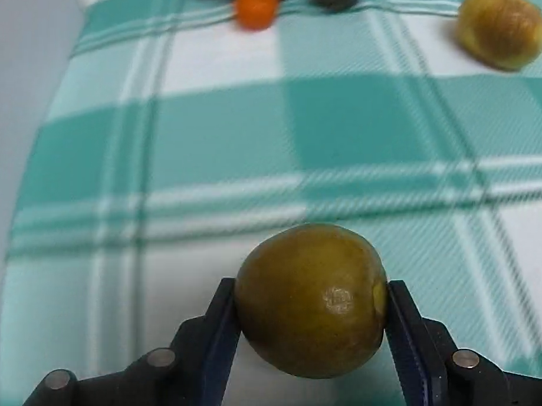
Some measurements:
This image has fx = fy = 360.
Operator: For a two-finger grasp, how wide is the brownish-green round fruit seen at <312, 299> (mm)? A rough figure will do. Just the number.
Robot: 43
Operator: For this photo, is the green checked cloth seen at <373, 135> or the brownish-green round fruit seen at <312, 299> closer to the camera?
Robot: brownish-green round fruit
